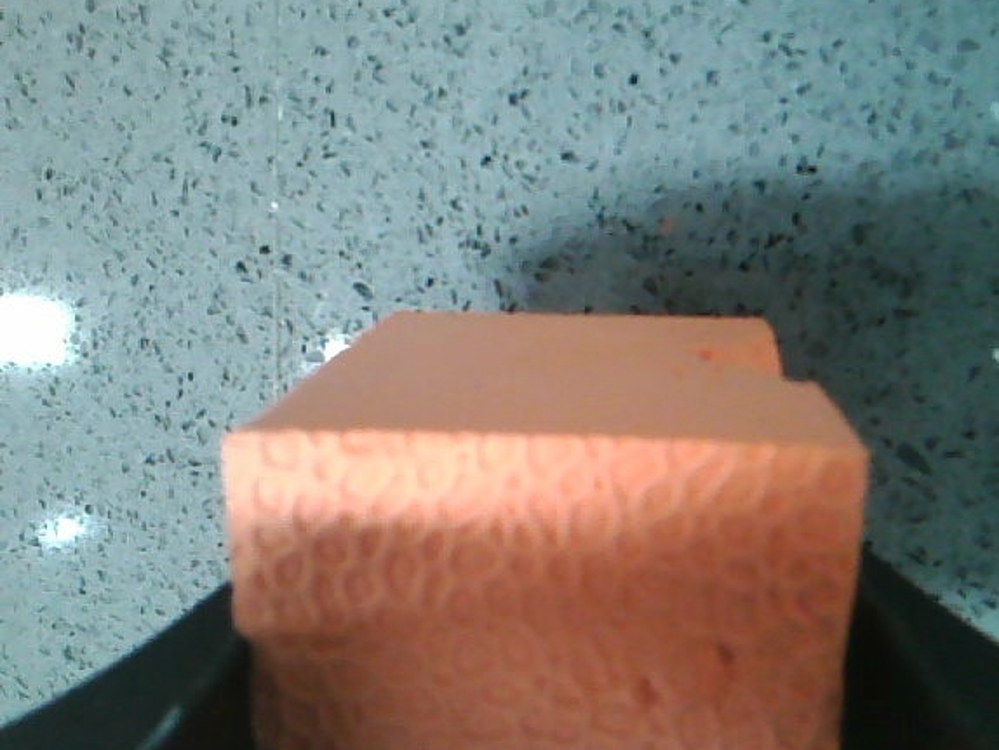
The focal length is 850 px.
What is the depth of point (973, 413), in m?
0.14
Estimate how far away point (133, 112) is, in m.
0.18
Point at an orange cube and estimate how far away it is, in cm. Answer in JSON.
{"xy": [540, 542], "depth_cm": 7.6}
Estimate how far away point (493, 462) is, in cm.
7.5
